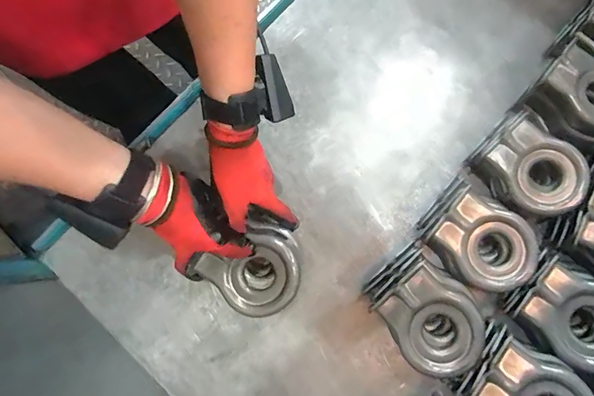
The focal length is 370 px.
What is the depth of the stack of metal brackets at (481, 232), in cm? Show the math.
Edge pixels: (431, 210), (533, 274)
Physical size ≈ 15.5 cm
Size in the image = √((533 − 431)² + (274 − 210)²) = 120 px
Depth = focal length × physical size / size in the image = 370 × 15.5 / 120 = 47.8 cm
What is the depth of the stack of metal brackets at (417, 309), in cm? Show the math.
Edge pixels: (387, 265), (471, 368)
Physical size ≈ 16.3 cm
Size in the image = √((471 − 387)² + (368 − 265)²) = 133 px
Depth = focal length × physical size / size in the image = 370 × 16.3 / 133 = 45.3 cm
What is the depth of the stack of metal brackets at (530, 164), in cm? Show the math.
Edge pixels: (495, 132), (580, 203)
Physical size ≈ 14.9 cm
Size in the image = √((580 − 495)² + (203 − 132)²) = 111 px
Depth = focal length × physical size / size in the image = 370 × 14.9 / 111 = 49.7 cm
